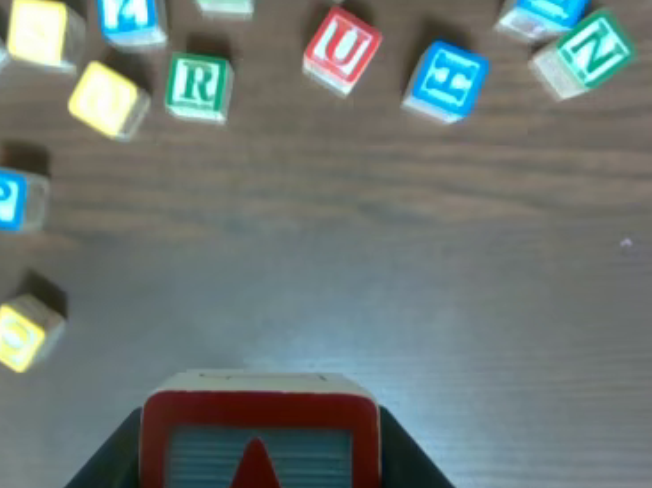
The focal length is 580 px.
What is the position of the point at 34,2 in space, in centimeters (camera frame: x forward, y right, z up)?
(28.7, -15.5, 12.9)

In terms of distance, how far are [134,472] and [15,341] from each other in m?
0.279

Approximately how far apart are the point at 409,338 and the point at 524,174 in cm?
11.2

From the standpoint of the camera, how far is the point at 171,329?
0.338 m

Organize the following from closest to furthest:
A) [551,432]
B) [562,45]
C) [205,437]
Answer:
[205,437] → [562,45] → [551,432]

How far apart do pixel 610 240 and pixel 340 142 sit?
159 mm

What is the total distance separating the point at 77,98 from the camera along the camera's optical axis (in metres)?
0.292

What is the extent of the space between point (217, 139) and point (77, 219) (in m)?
0.097

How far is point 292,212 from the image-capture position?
334 mm

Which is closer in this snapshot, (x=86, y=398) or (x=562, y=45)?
(x=562, y=45)

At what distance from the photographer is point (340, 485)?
0.253ft

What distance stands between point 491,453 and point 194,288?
199 millimetres

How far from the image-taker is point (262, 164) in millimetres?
331

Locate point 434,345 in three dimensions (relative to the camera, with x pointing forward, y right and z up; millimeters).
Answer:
(345, 61, -58)

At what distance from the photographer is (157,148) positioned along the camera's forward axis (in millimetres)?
327

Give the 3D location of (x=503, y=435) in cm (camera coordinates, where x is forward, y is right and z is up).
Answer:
(35.2, 10.2, -11.2)

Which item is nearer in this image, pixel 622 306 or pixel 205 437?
pixel 205 437

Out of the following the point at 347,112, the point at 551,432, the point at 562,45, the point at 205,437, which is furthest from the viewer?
the point at 551,432

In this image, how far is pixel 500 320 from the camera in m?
0.345

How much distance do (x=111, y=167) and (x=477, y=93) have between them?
0.205 m

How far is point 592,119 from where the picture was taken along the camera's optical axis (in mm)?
336

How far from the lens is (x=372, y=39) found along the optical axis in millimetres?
296

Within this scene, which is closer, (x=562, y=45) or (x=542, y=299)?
(x=562, y=45)
